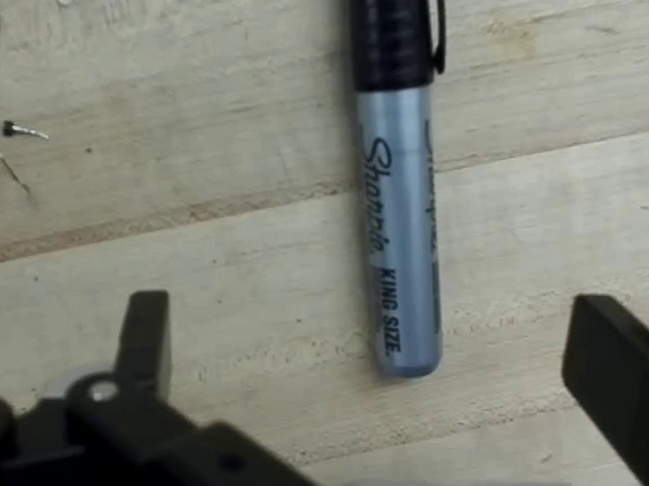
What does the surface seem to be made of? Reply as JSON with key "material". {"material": "wood"}
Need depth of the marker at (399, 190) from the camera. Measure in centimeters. 22.8 cm
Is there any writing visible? Yes, there is printed writing visible.
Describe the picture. A grey Sharpie King Size marker with a black cap lies on a light wooden surface between the dark fingers of a gripper.
